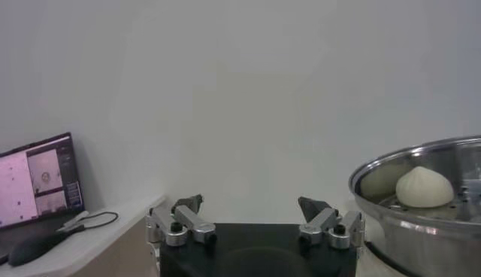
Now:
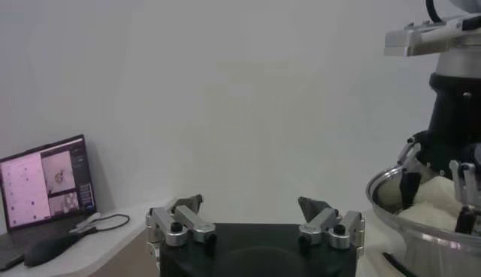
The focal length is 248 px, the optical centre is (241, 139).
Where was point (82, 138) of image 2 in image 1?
[69, 136]
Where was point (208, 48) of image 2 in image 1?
[195, 44]
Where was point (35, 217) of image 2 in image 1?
[22, 218]
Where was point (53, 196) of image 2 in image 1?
[40, 195]
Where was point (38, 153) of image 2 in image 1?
[24, 152]
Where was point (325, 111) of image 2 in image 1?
[312, 105]
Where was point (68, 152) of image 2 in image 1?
[54, 150]
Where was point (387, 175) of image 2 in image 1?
[370, 166]
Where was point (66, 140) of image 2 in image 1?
[52, 138]
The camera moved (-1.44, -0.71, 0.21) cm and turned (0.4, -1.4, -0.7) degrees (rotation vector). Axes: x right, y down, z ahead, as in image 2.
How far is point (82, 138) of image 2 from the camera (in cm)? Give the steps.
Same point in image 1: (69, 136)
Lens distortion: small
Without the rotation = (69, 136) rotated by (-0.4, 1.4, 0.7) degrees = (78, 136)
Parallax in x = 78 - 82 = -4 px, too small to triangulate
Depth: about 75.7 cm
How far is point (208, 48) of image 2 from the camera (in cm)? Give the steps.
Same point in image 1: (195, 44)
Lens distortion: small
Without the rotation = (195, 44) rotated by (-0.4, 1.4, 0.7) degrees = (202, 46)
Parallax in x = 202 - 208 = -6 px, too small to triangulate
Depth: about 68.3 cm
